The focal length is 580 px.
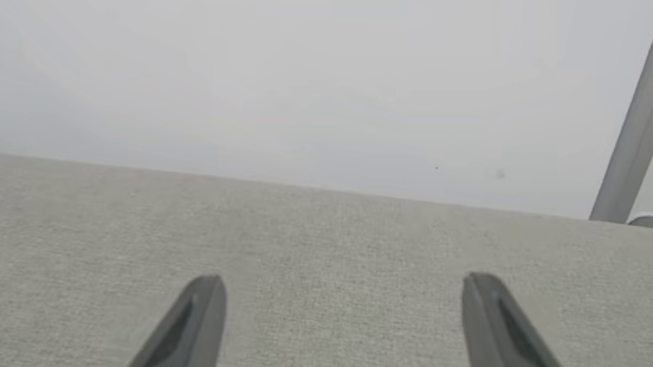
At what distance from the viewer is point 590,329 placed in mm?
311

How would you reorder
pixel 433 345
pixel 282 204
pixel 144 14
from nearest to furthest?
1. pixel 433 345
2. pixel 282 204
3. pixel 144 14

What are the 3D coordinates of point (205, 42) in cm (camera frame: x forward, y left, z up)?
(55.6, 11.5, 13.4)

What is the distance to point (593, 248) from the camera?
393 millimetres

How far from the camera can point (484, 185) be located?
24.26 inches

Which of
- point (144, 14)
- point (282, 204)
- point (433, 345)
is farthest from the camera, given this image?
point (144, 14)

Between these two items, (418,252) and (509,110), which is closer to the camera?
(418,252)

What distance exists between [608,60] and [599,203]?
16.7 centimetres

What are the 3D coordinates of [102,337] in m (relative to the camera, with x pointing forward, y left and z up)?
(0.270, 0.104, -0.072)

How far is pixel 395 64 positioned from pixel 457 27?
0.213ft

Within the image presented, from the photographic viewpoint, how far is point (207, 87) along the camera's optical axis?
57.8cm

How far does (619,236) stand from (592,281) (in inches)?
3.15

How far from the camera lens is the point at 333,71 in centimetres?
56.3

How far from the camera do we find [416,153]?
0.602 meters

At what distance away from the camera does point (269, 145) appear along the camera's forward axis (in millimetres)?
605

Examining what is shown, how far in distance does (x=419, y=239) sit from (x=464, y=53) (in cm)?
24.6

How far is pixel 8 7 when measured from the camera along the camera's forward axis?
54.9 cm

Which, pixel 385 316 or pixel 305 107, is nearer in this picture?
pixel 385 316

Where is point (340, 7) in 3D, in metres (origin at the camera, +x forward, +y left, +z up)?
(0.533, -0.013, 0.159)

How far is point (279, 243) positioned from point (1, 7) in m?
0.396

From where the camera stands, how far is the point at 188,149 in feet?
2.011

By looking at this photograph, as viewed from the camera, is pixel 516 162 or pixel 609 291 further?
pixel 516 162

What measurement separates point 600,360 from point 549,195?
350 mm
